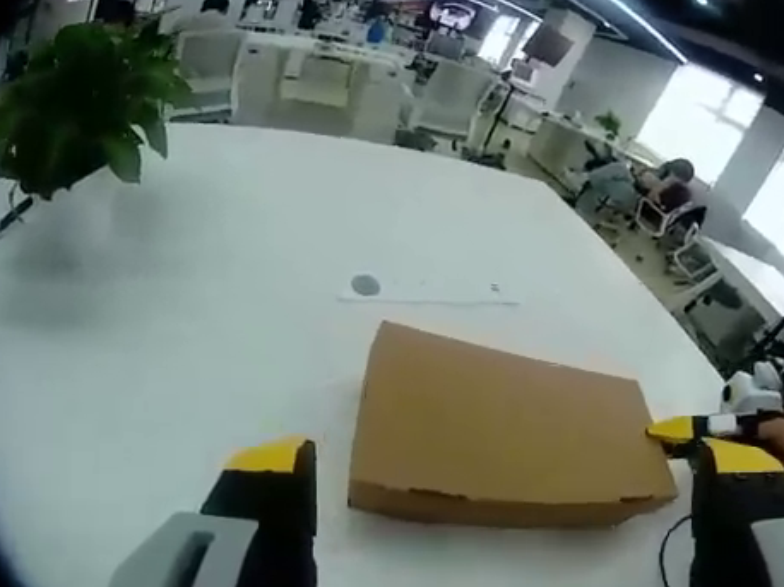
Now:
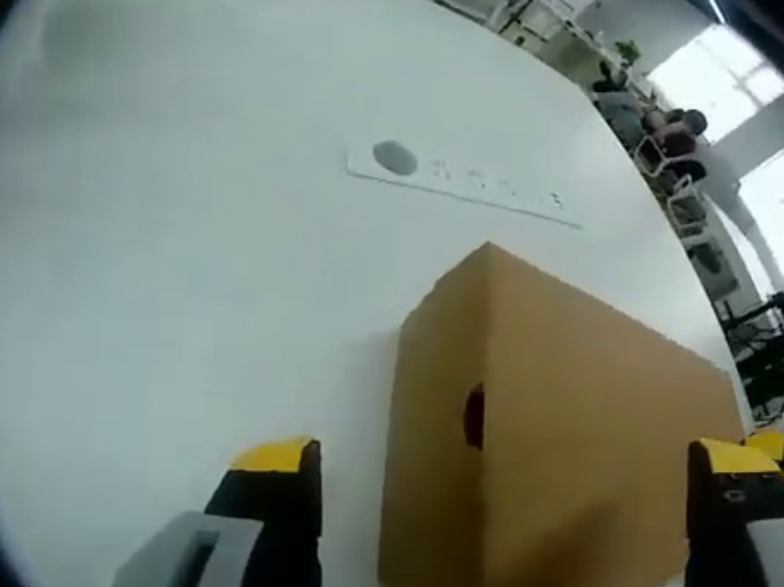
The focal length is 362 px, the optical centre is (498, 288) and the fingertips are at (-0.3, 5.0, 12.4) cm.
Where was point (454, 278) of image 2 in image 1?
[374, 350]
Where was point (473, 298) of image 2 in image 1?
[384, 360]
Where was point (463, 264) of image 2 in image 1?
[376, 340]
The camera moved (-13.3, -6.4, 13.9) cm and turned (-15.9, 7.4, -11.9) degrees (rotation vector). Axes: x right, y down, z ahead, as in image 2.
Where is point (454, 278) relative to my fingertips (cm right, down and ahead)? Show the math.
In image 1: (374, 350)
Lens distortion: too large to triangulate
Depth ≈ 16.6 cm
Right of the camera = (x - centre x) * depth / focal length = (454 - 498) * 16.6 / 362 = -2.0 cm
Down from the camera = (y - centre y) * depth / focal length = (278 - 288) * 16.6 / 362 = -0.5 cm
From the fingertips = (right, down, depth) - fingertips = (-2.0, -0.5, 16.6) - (-0.3, 5.0, 12.4) = (-1.7, -5.5, 4.2) cm
Between the fingers? no
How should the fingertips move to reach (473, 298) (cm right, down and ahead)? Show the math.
In image 1: (384, 360)
Lens distortion: too large to triangulate
Depth ≈ 14.5 cm
Right of the camera = (x - centre x) * depth / focal length = (473 - 498) * 14.5 / 362 = -1.0 cm
Down from the camera = (y - centre y) * depth / focal length = (298 - 288) * 14.5 / 362 = 0.4 cm
From the fingertips = (right, down, depth) - fingertips = (-1.0, 0.4, 14.5) - (-0.3, 5.0, 12.4) = (-0.7, -4.6, 2.1) cm
Between the fingers? no
